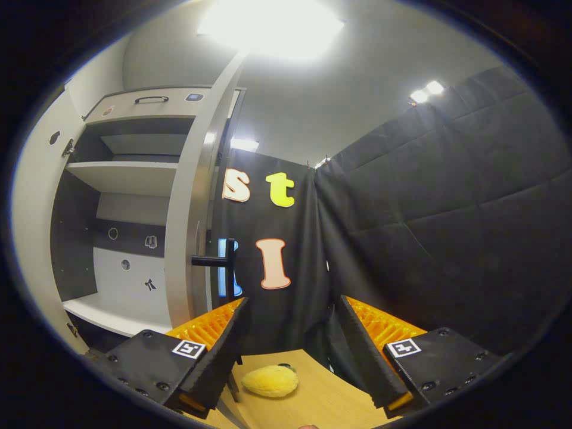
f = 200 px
Operator: Looking at this photo, would you say point column 189, row 122 is nearer to the camera than point column 428, row 180? Answer yes or no.
Robot: yes
Operator: Looking at this photo, would you say point column 161, row 201 is nearer to the camera than point column 307, row 310? Answer yes or no.
Robot: yes
Operator: Looking at this photo, would you say point column 152, row 223 is nearer to the camera than point column 363, row 213? Answer yes or no.
Robot: yes
Operator: If you measured straight from point column 428, row 180 to point column 161, row 201 with a ruler, what would you get?
Robot: 97.1 centimetres
Operator: what is distance between point column 189, row 122 and point column 152, row 223
Robot: 38.3 centimetres
